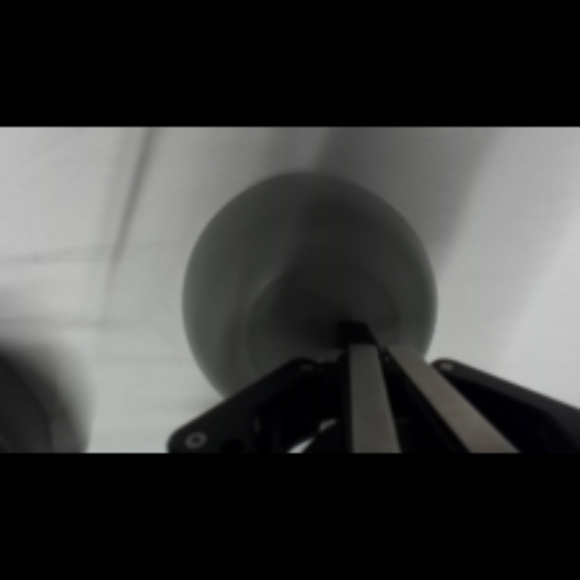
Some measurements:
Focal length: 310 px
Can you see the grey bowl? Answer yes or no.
Yes
